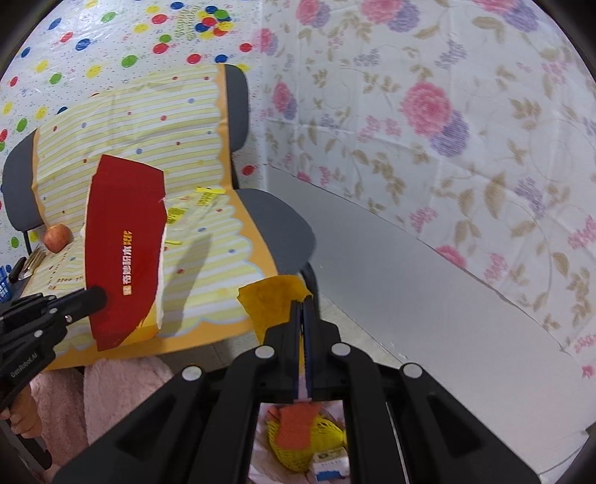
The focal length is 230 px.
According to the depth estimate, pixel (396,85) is 34.1 centimeters from the camera.
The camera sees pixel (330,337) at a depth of 8.8 centimeters.
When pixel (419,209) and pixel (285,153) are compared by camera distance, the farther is pixel (285,153).
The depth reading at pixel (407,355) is 58.6 centimeters.
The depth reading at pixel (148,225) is 16.8 centimeters.
